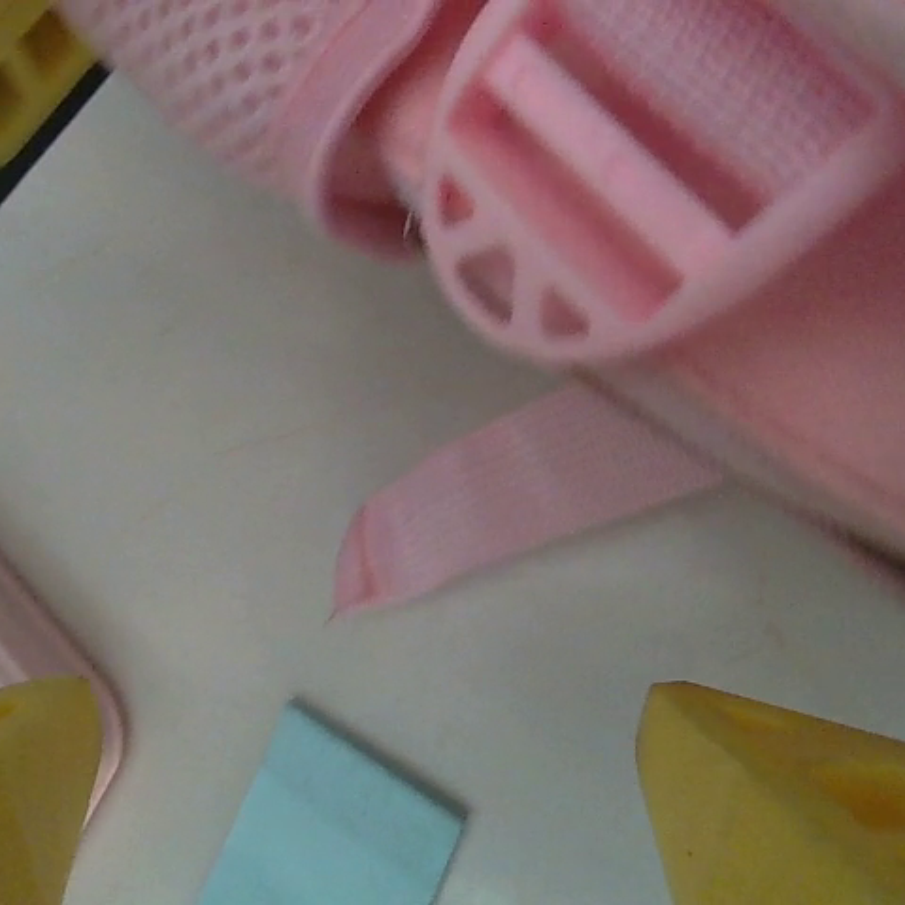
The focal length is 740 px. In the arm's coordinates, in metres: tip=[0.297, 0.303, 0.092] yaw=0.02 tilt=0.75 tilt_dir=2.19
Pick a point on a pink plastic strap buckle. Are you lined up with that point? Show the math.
Pink plastic strap buckle: pixel (643, 172)
Spot straight below the gripper: (528, 650)
Gap right in the picture ~ 0.038 m
Gap up in the picture ~ 0.053 m
Picture right, in the arm's axes = (cos(yaw), sin(yaw)) = (cos(0.02), sin(0.02)) = (1.000, 0.020)
Picture up, in the arm's axes = (-sin(yaw), cos(yaw)) = (-0.020, 1.000)
Move = gap right * picture right + gap up * picture up = 0.038 * (1.000, 0.020) + 0.053 * (-0.020, 1.000) = (0.037, 0.054) m
Target = tip + move = (0.297, 0.303) + (0.037, 0.054) = (0.334, 0.357) m
Distance to move = sqrt(0.037**2 + 0.054**2) = 0.065 m
Lined up (within 0.02 m)? 0.065 >= 0.02, so no
